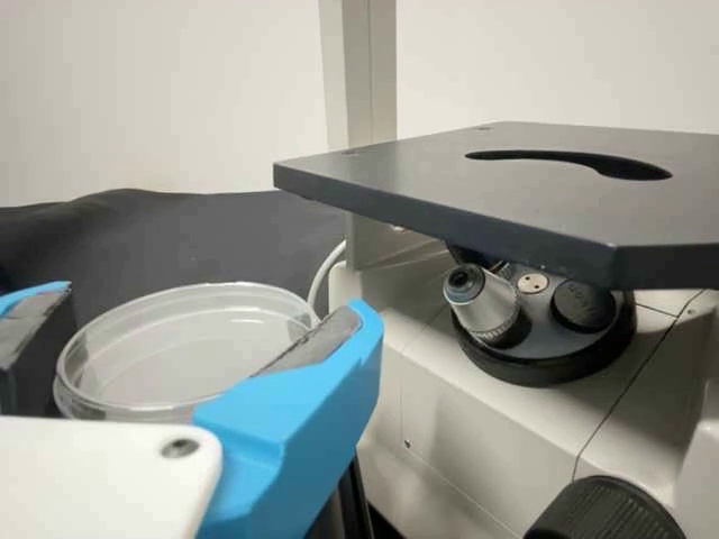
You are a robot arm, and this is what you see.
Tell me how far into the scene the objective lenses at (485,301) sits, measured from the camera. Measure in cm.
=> 18.0cm
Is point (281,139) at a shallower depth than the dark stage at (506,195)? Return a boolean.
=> false
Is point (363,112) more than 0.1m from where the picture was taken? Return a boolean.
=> true
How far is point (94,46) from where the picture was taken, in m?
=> 0.921m
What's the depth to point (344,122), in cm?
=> 28.8cm
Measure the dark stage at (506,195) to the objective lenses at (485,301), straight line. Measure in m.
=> 0.045m
